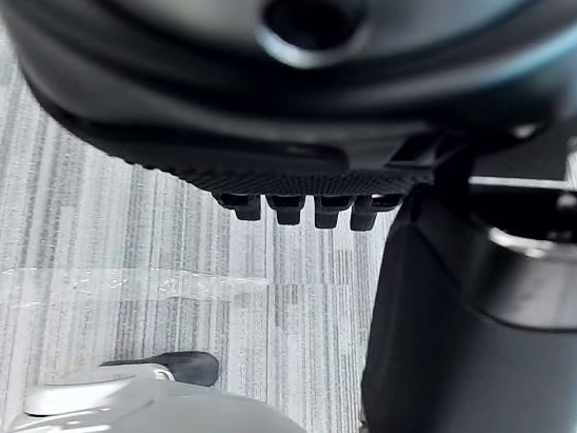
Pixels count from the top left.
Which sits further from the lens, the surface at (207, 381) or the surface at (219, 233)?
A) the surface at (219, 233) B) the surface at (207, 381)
A
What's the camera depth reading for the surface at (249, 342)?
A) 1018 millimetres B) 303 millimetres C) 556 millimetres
C
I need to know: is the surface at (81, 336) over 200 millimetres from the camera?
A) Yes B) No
A
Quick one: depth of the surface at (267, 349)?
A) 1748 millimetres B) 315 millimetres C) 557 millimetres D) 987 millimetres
C
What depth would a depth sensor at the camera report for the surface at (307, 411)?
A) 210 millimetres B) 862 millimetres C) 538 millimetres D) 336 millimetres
C
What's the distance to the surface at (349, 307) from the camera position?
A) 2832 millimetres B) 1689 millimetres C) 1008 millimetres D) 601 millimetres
D
